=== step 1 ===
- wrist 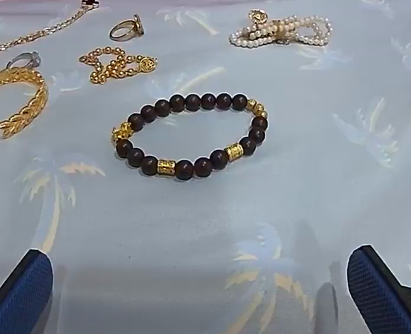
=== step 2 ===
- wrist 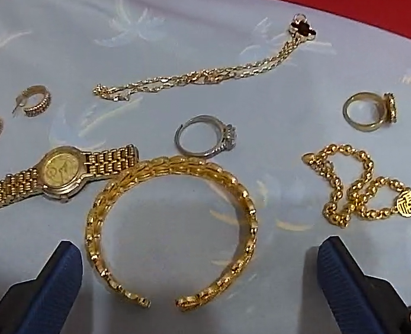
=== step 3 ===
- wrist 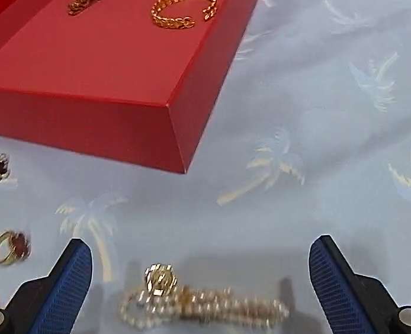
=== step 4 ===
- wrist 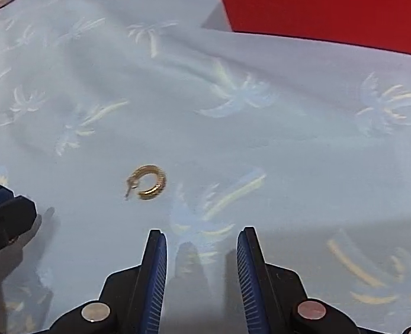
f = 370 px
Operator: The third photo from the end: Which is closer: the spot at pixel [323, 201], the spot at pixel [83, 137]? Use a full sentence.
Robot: Of the two, the spot at pixel [323, 201] and the spot at pixel [83, 137], the one nearest the camera is the spot at pixel [323, 201].
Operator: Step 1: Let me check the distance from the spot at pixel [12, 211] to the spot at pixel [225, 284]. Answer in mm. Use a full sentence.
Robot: A straight line from the spot at pixel [12, 211] to the spot at pixel [225, 284] would be 96 millimetres long.
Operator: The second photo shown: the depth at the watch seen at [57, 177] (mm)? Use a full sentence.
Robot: From where the picture was taken, the watch seen at [57, 177] is about 136 millimetres away.
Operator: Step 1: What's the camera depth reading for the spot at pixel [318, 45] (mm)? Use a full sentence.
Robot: Looking through the camera, the spot at pixel [318, 45] is about 233 millimetres away.
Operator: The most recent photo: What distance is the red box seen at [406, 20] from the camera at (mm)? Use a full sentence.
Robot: The red box seen at [406, 20] appears at a camera distance of 163 millimetres.
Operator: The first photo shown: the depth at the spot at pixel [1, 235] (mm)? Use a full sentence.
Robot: The distance from the camera to the spot at pixel [1, 235] is 137 millimetres.
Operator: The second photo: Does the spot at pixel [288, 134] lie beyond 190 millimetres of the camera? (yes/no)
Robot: No.
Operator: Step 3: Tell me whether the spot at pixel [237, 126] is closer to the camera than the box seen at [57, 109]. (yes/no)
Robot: No.
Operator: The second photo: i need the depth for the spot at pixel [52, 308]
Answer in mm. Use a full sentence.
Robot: The spot at pixel [52, 308] lies at roughly 86 millimetres from the camera.
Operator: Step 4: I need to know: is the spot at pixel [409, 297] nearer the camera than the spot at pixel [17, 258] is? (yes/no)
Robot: Yes.
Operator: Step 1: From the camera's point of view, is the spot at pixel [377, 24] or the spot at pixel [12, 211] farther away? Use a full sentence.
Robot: Ranking the spot at pixel [12, 211] and the spot at pixel [377, 24] by depth, the farther comes out as the spot at pixel [377, 24].
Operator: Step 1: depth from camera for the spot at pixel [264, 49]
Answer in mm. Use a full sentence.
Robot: The distance between the lens and the spot at pixel [264, 49] is 225 millimetres.
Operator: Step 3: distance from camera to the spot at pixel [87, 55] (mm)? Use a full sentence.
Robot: The range from the camera to the spot at pixel [87, 55] is 278 millimetres.
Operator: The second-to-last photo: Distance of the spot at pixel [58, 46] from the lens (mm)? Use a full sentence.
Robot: The estimated depth of the spot at pixel [58, 46] from the camera is 294 millimetres.
